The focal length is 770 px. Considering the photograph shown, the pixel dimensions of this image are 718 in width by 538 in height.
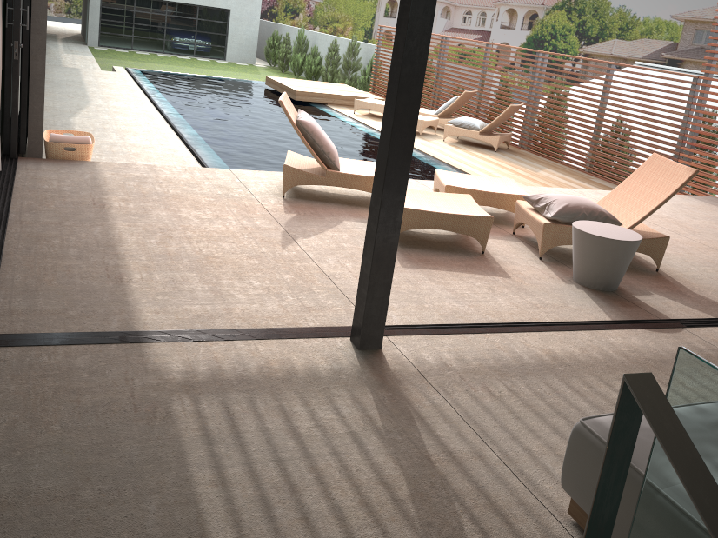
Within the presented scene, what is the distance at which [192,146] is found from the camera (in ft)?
32.0

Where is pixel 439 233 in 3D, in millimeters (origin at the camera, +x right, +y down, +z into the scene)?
(646, -289, 6179)

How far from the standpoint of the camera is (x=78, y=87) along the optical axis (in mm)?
13404

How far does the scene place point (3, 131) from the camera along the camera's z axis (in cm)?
710

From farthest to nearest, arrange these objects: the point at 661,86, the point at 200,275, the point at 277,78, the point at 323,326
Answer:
1. the point at 661,86
2. the point at 277,78
3. the point at 200,275
4. the point at 323,326

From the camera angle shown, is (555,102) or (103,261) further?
(555,102)

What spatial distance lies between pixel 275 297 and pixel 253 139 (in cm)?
689

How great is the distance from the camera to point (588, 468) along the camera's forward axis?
8.37 feet

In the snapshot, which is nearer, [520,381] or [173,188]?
[520,381]

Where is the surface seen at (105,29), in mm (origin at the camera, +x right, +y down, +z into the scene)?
(-10053, -9509, 29821)

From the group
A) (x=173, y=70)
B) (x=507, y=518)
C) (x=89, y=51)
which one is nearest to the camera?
(x=507, y=518)

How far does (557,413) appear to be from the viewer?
346cm

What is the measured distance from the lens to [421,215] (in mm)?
5628

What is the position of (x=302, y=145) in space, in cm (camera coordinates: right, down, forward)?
(-81, -178, 1095)

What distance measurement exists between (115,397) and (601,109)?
1032 cm

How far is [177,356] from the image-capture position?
3451mm

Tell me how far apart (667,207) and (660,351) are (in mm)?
4786

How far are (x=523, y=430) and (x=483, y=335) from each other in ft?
3.22

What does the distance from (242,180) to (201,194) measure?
2.47 ft

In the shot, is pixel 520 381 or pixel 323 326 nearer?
pixel 520 381

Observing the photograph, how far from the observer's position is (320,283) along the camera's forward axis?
4.67m

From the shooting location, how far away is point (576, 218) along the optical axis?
19.1ft

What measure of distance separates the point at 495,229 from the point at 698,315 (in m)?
1.90
